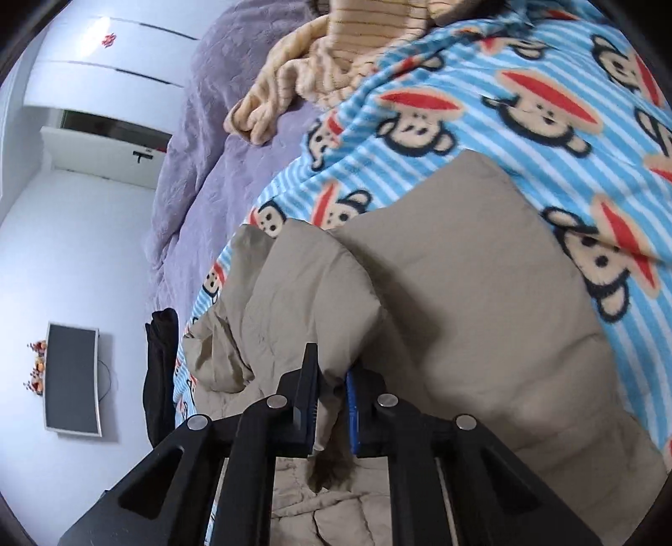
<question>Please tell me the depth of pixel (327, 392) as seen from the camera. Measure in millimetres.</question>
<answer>101 millimetres.</answer>
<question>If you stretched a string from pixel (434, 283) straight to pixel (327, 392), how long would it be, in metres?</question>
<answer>0.078 metres.</answer>
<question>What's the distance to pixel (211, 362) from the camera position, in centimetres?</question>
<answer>28.6 centimetres.</answer>
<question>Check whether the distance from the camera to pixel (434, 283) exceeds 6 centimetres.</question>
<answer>Yes.</answer>
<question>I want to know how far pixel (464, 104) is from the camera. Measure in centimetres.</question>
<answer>14.0 centimetres.</answer>
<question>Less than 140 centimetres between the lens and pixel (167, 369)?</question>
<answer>Yes.</answer>
